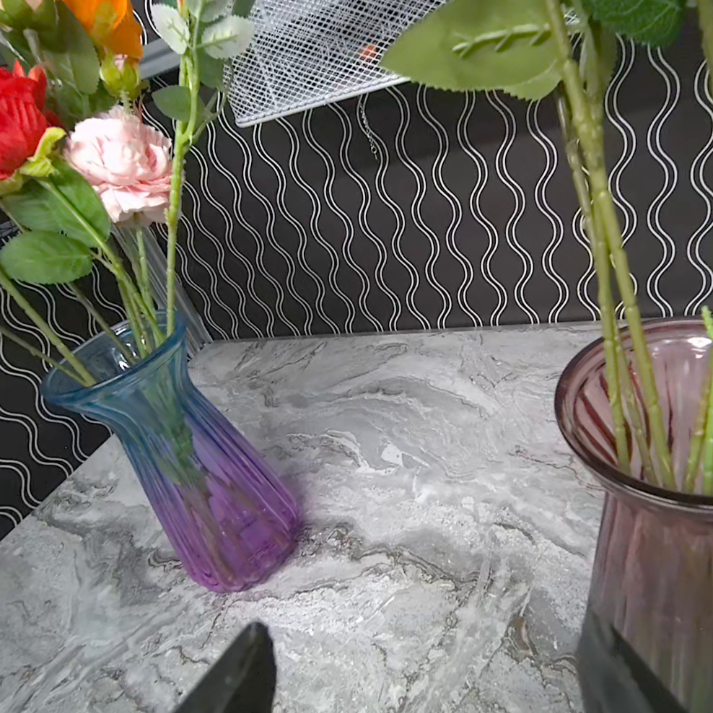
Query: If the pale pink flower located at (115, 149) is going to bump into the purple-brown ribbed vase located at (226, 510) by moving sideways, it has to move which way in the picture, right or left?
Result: Right
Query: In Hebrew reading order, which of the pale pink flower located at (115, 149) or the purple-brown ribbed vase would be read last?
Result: The pale pink flower
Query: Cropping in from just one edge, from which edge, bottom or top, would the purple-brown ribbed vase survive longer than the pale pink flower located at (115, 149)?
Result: Top
